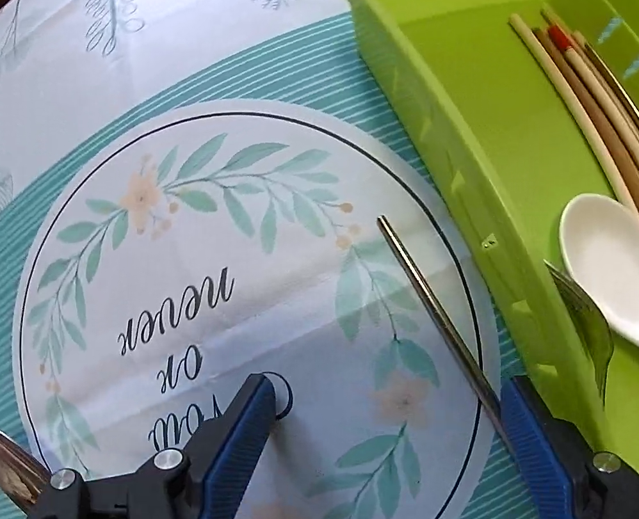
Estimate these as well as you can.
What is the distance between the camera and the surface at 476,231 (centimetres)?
10.5 centimeters
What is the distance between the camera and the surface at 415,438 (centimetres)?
11.3 centimeters
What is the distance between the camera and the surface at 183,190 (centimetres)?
13.6 centimeters
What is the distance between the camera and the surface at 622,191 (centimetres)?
11.6 centimeters
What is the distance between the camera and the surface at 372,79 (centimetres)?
13.6 centimeters
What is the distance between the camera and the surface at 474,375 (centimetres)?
11.4 centimeters
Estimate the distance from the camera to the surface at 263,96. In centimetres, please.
13.9 centimeters
